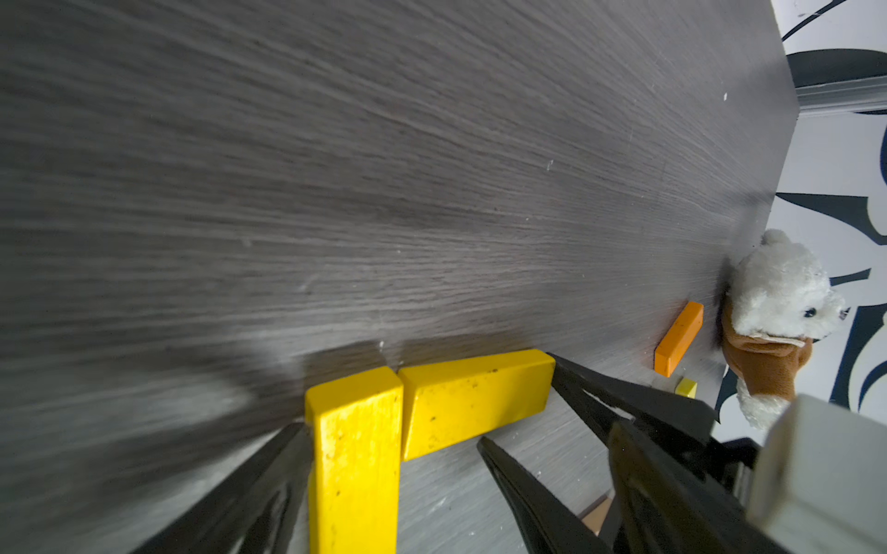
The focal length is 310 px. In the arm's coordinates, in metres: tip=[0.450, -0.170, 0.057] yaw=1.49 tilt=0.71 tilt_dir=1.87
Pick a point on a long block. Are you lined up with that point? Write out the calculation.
Long block: at (355, 469)
Going straight down, the gripper lands at: (412, 403)
Gap right in the image ~ -0.023 m
Gap up in the image ~ -0.011 m
Image right, in the arm's axes = (cos(yaw), sin(yaw)) = (cos(1.49), sin(1.49)) = (0.081, 0.997)
Image up, in the arm's axes = (-sin(yaw), cos(yaw)) = (-0.997, 0.081)
Move = gap right * image right + gap up * image up = -0.023 * (0.081, 0.997) + (-0.011) * (-0.997, 0.081) = (0.009, -0.024) m
New position = tip + move = (0.450, -0.170) + (0.009, -0.024) = (0.459, -0.194) m
Length of the move = sqrt(0.009**2 + (-0.024)**2) = 0.026 m
Lined up (within 0.02 m)? 0.026 >= 0.02, so no
